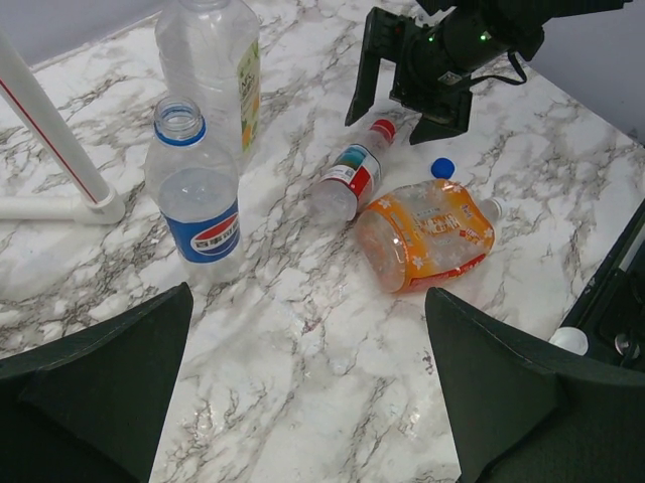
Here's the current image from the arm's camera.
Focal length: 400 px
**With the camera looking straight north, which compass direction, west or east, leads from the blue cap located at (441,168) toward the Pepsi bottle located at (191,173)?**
west

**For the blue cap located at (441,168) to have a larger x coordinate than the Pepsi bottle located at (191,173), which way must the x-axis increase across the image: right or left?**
right

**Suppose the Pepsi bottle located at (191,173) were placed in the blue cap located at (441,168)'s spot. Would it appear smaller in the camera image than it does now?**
yes

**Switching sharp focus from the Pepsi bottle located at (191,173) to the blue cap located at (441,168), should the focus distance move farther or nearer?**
farther

